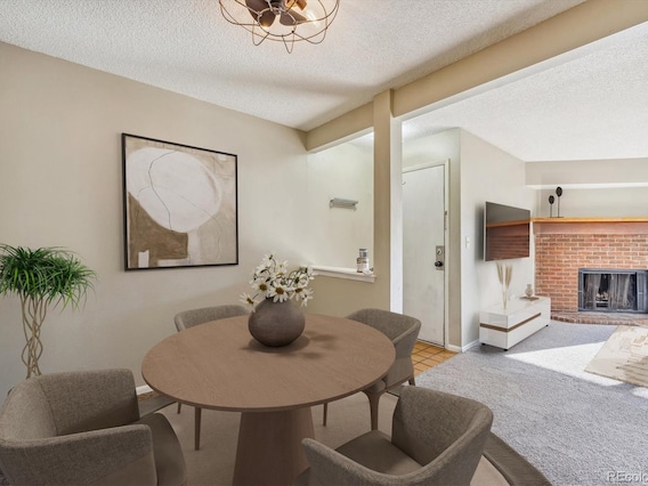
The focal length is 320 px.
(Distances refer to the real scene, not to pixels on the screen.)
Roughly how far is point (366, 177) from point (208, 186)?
2.29 m

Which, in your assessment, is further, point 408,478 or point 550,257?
point 550,257

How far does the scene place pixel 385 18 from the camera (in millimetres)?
1820

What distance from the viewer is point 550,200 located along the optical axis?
529cm

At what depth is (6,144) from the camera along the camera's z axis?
1.97 m

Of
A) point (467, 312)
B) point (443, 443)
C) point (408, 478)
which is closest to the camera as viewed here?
point (408, 478)

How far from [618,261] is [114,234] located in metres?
6.88

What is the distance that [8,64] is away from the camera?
78.1 inches

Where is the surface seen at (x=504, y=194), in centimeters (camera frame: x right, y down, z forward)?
(247, -67, 439)

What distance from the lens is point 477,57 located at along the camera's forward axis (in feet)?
7.20

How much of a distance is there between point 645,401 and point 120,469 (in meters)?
3.36

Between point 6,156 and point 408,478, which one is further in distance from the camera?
point 6,156

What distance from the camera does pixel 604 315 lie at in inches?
196

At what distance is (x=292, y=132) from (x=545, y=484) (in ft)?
11.3

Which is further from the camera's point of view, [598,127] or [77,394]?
[598,127]

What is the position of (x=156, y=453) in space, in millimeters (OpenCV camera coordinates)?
(-598, 752, 1117)

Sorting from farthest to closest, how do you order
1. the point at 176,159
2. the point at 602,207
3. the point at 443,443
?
the point at 602,207 → the point at 176,159 → the point at 443,443

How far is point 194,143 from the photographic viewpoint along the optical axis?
2783mm

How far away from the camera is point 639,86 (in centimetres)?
264

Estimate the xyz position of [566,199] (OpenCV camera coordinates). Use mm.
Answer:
(3985, -726, 5315)

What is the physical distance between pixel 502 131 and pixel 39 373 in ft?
15.0

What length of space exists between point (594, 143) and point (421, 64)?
3.30 m

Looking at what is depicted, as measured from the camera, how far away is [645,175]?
478 cm
